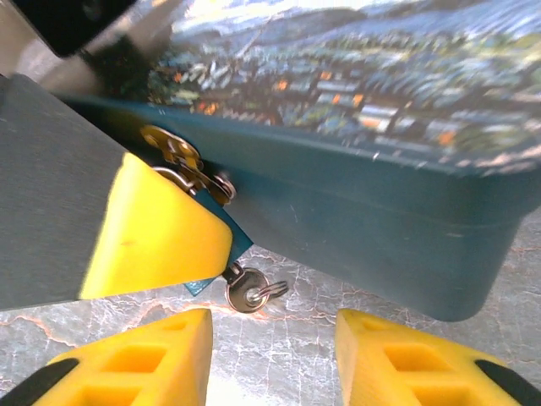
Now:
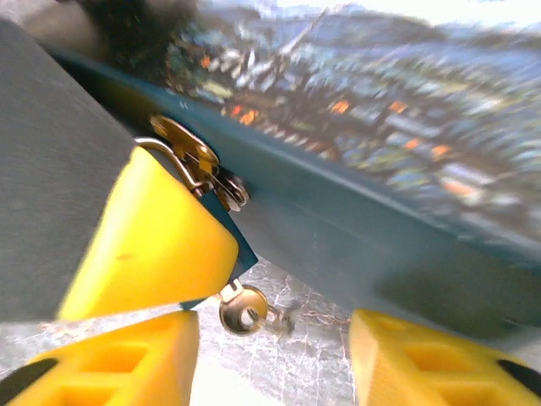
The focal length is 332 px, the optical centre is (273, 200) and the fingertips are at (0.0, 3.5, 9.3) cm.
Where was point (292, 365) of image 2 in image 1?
[306, 367]
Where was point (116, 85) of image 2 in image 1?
[111, 111]
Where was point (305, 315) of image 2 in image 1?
[315, 318]
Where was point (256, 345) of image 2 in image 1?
[272, 351]
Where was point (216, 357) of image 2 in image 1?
[236, 365]
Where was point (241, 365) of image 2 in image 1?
[259, 371]
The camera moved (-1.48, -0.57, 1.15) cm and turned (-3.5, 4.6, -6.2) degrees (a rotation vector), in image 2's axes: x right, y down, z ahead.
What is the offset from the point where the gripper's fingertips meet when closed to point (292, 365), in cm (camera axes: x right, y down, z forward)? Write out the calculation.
In image 1: (306, 367)
Lens distortion: small
With the camera's turn undone = (306, 367) rotated by (3.5, -4.6, 6.2) degrees = (262, 343)
Parallax in x = 262 − 292 = -30 px
Pixels from centre = 262 − 273 = -11 px
Depth = (focal length × move right − pixels from centre × move ahead) ÷ parallax = (332 × (-1.48) − (-11) × 1.15) ÷ (-30) = (-491.36 − (-12.65)) ÷ (-30) = -478.71 ÷ (-30) = 16.0 cm
Right of the camera = (x − centre x) × depth ÷ focal length = (292 − 273) × 16.0 ÷ 332 = 0.9 cm
Down from the camera = (y − centre y) × depth ÷ focal length = (365 − 200) × 16.0 ÷ 332 = 8.0 cm
Offset = (right, down, depth) − fingertips = (0.9, 8.0, 16.0) − (0.0, 3.5, 9.3) = (0.9, 4.5, 6.7) cm
Would the fingertips close on that exact spot? no
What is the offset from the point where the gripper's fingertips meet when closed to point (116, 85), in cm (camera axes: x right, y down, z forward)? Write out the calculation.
In image 1: (111, 111)
Lens distortion: small
With the camera's turn undone = (111, 111) rotated by (3.5, -4.6, 6.2) degrees = (85, 65)
Parallax in x = 85 − 116 = -31 px
Pixels from centre = 85 − 273 = -188 px
Depth = (focal length × move right − pixels from centre × move ahead) ÷ parallax = (332 × (-1.48) − (-188) × 1.15) ÷ (-31) = (-491.36 − (-216.2)) ÷ (-31) = -275.16 ÷ (-31) = 8.9 cm
Right of the camera = (x − centre x) × depth ÷ focal length = (116 − 273) × 8.9 ÷ 332 = -4.2 cm
Down from the camera = (y − centre y) × depth ÷ focal length = (85 − 200) × 8.9 ÷ 332 = -3.1 cm
Offset = (right, down, depth) − fingertips = (-4.2, -3.1, 8.9) − (0.0, 3.5, 9.3) = (-4.2, -6.6, -0.4) cm
Would the fingertips close on that exact spot? no
